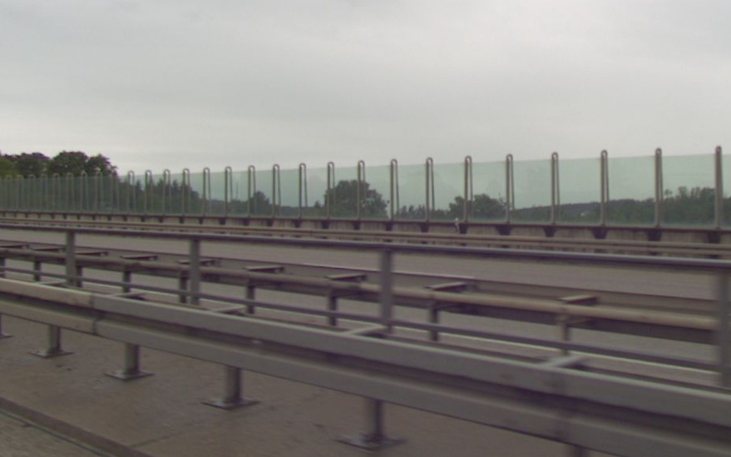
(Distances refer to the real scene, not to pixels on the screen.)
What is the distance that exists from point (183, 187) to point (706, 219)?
29.6 meters

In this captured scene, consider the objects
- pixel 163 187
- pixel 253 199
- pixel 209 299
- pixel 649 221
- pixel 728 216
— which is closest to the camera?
pixel 209 299

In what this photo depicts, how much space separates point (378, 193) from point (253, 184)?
922 centimetres

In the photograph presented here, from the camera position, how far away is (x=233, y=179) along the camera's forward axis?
42.7 m

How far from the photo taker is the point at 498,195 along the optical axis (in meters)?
30.7

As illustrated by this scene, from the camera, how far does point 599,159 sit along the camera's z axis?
27426 mm

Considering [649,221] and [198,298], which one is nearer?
[198,298]

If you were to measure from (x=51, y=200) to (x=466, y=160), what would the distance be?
118 ft

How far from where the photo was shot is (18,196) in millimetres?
62279

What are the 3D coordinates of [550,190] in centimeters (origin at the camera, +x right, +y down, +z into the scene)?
(655, -132, 2877)

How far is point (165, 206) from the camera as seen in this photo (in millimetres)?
47829

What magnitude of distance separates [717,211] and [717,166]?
4.47 feet

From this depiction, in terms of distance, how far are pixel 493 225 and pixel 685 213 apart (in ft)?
24.8

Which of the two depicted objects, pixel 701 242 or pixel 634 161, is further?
pixel 634 161

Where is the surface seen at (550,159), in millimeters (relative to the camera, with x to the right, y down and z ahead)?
(6532, -2350, 28667)

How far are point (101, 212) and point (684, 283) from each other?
41.7 m

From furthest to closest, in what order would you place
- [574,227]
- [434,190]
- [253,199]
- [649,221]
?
[253,199], [434,190], [574,227], [649,221]

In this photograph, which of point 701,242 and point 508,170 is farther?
point 508,170

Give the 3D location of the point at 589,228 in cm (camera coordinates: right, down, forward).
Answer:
(762, -2, 2772)

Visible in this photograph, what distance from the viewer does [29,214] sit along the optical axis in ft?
199

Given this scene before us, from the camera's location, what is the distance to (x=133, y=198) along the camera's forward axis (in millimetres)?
50935

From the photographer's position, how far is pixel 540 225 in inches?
1151

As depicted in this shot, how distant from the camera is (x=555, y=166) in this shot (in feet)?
94.8
